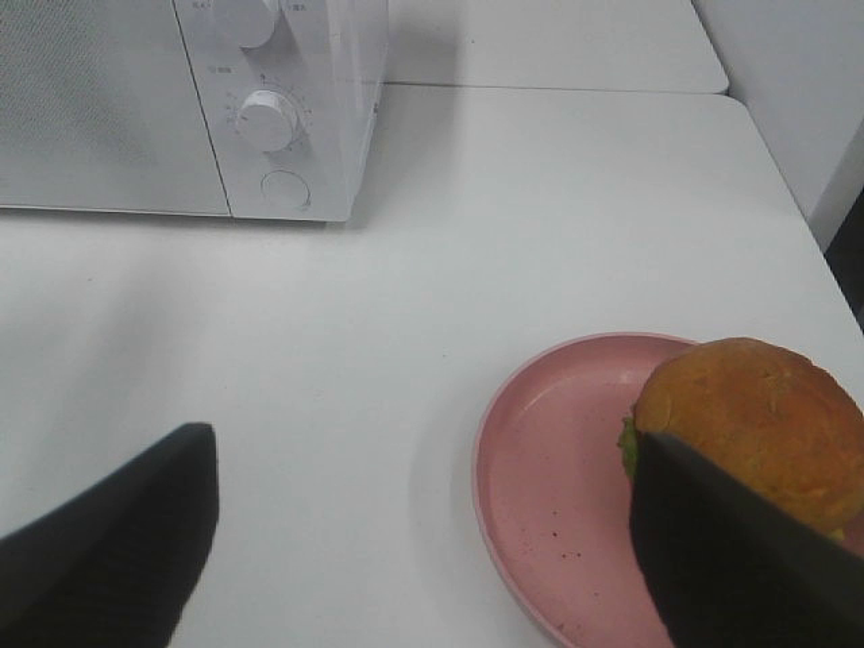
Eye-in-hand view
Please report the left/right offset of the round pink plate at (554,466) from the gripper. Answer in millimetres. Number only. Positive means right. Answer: 74
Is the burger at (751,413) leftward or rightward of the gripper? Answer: right
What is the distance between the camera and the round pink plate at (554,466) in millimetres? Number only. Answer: 384
